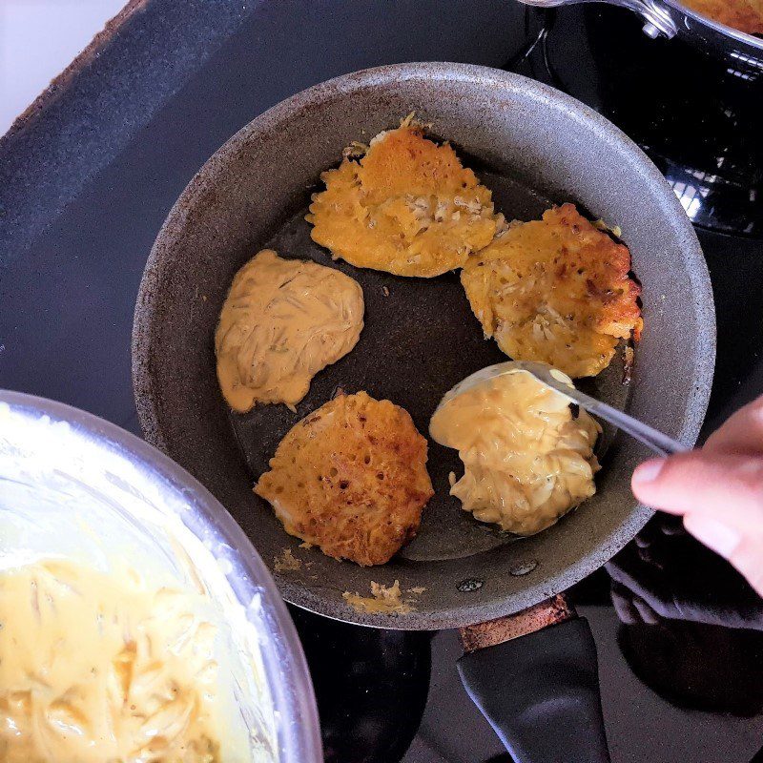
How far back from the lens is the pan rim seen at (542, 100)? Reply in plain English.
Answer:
The depth at the pan rim seen at (542, 100) is 18.9 inches.
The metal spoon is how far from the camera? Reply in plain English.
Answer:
Measured from the camera, the metal spoon is 18.3 inches away.
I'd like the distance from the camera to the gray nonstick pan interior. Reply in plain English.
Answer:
The gray nonstick pan interior lies at roughly 20.4 inches from the camera.
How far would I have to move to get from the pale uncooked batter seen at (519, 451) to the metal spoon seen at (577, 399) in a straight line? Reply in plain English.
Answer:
A straight line from the pale uncooked batter seen at (519, 451) to the metal spoon seen at (577, 399) would be 1.5 inches long.
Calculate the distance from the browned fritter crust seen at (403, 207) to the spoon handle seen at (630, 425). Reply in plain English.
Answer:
The straight-line distance between the browned fritter crust seen at (403, 207) and the spoon handle seen at (630, 425) is 5.8 inches.
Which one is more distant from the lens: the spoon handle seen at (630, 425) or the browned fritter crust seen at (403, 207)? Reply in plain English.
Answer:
Comparing how far the spoon handle seen at (630, 425) and the browned fritter crust seen at (403, 207) are from the camera, the farther is the browned fritter crust.
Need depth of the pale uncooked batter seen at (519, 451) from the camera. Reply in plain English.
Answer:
The pale uncooked batter seen at (519, 451) appears at a camera distance of 19.1 inches.
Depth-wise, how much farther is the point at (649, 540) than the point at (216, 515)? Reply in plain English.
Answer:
The distance from the camera to the point at (649, 540) minus the distance to the point at (216, 515) comes out to 4.9 inches.
